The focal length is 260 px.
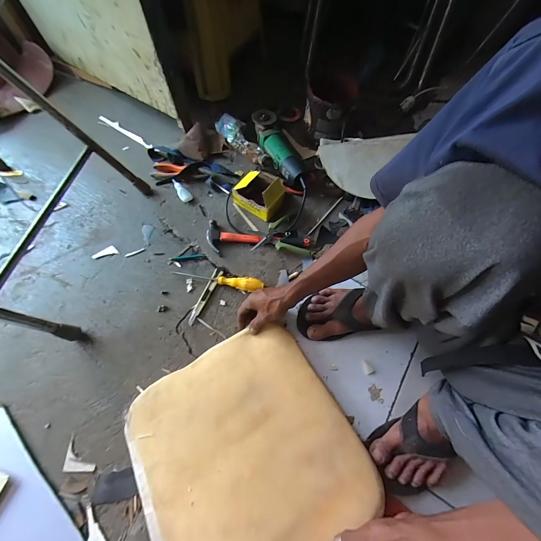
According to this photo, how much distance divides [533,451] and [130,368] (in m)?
0.606

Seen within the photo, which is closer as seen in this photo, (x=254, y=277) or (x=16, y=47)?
(x=254, y=277)

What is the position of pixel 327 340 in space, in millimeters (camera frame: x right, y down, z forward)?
(125, 152, 565)

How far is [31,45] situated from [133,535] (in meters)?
1.351

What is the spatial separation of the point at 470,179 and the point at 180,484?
570 mm

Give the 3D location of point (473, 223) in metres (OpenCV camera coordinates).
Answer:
(0.136, -0.032, 0.174)

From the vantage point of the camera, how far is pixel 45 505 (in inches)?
17.20

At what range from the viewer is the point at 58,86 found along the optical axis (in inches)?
35.68

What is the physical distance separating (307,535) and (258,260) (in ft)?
1.673

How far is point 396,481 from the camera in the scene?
0.448m

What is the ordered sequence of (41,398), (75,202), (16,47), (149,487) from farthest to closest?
1. (16,47)
2. (75,202)
3. (41,398)
4. (149,487)

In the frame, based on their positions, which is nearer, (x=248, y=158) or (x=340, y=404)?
(x=340, y=404)

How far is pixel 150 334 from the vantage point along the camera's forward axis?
565 mm

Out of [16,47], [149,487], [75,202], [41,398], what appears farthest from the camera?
[16,47]

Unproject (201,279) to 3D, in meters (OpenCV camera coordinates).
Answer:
(-0.164, 0.023, 0.619)

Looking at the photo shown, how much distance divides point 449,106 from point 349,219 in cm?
45.4

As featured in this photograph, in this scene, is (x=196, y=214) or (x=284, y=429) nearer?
(x=284, y=429)

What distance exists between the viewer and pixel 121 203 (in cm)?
69.7

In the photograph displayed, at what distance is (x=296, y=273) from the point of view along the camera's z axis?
64.1 centimetres

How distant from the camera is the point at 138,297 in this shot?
594 millimetres

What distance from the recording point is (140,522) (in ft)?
1.398

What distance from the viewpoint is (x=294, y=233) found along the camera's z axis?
678 mm

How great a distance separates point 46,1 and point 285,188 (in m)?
0.774
